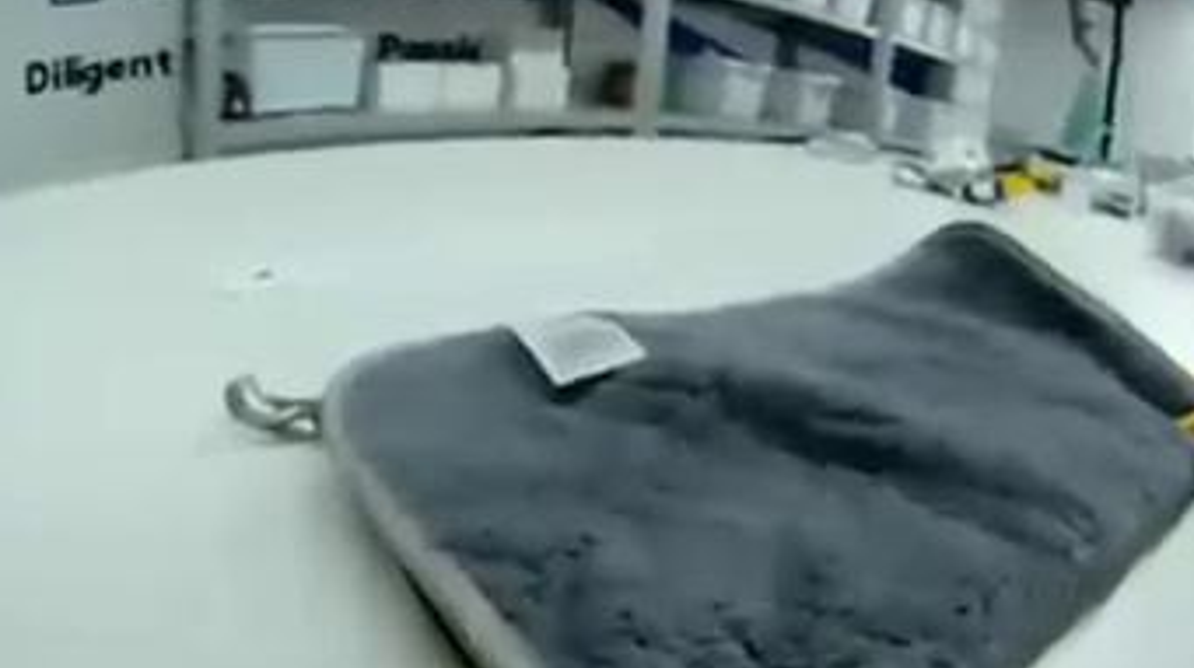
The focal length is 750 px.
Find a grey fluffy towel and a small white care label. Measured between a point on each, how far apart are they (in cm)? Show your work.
Grey fluffy towel: pixel (849, 498), depth ≈ 17.7 cm
Small white care label: pixel (575, 347), depth ≈ 21.7 cm
Offset across the image ≈ 8.0 cm
Depth offset = 21.7 − 17.7 = 4.0 cm
Straight-line distance = √(offset across the image² + depth offset²) = √(8.0² + 4.0²) = 8.9 cm
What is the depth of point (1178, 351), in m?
0.423
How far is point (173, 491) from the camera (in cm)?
18.9
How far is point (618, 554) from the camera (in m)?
0.149
